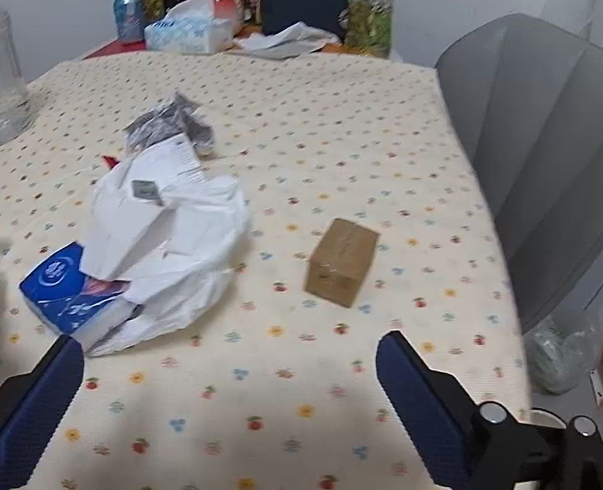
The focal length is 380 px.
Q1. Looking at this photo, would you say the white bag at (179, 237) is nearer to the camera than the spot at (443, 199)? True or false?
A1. true

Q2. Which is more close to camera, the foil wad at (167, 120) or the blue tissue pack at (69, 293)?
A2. blue tissue pack

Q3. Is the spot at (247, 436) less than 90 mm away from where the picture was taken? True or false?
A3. false

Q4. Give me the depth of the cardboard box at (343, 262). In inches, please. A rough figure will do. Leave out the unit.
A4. 8

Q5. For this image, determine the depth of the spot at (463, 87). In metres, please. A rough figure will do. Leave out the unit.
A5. 0.64

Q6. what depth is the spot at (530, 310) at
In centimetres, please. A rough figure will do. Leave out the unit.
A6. 50

